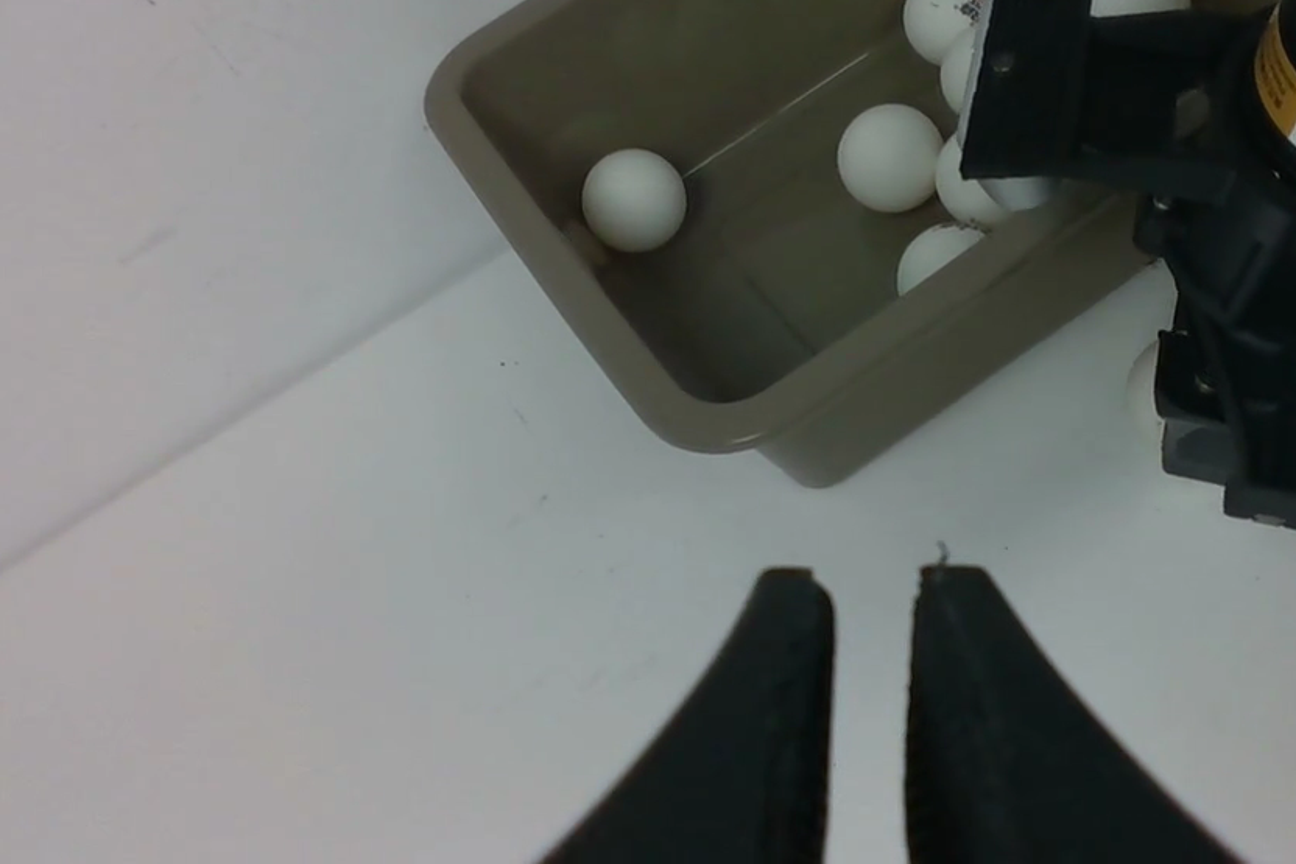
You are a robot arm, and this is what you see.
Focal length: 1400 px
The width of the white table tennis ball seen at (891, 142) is 3.6 cm.
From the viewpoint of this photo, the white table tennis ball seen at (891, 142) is 50.3 cm away.
